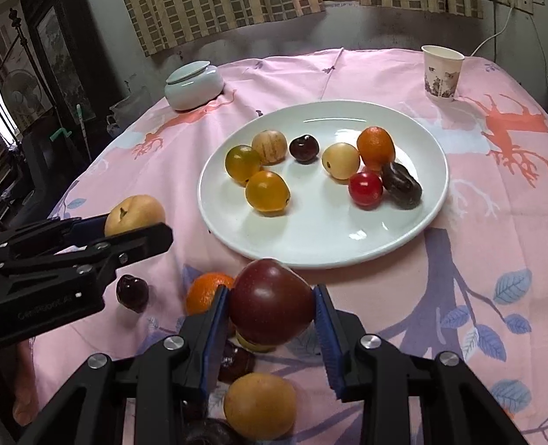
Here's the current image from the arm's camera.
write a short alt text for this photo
a black gripper reaches over a patterned pink tablecloth with a white plate and colorful fruit-like objects.
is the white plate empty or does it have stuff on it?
it has several small round items on it.
What's the distance from my viewpoint to the point at column 169, row 91? Answer in m.
~0.515 meters
What is the distance between the camera and the dark red plum at column 271, row 307? Answer in m.
~0.104 meters
How much distance separates the camera from the point at column 134, row 216? Answer in m.
~0.147 meters
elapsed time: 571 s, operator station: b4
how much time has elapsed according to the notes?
the elapsed time is 571 s.
For this image, determine the depth of the dark cherry at column 132, row 293. Answer in m.
~0.218 meters
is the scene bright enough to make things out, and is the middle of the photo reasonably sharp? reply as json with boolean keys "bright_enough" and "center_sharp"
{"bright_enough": true, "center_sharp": true}
